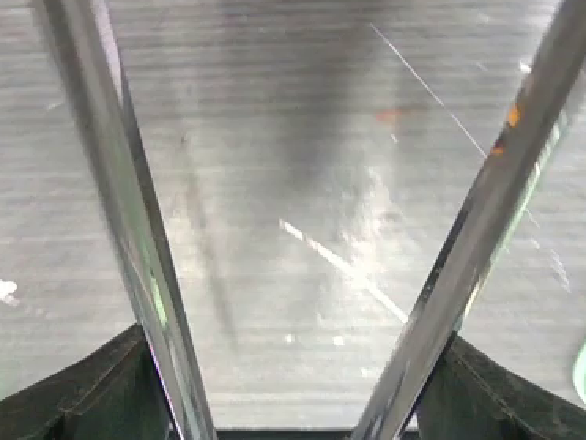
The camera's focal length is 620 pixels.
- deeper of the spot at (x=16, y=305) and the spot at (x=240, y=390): the spot at (x=240, y=390)
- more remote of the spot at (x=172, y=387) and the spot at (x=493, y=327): the spot at (x=493, y=327)
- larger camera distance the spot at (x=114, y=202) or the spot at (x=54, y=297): the spot at (x=54, y=297)
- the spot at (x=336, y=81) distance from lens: 14.1cm
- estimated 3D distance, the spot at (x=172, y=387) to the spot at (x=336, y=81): 7.8cm
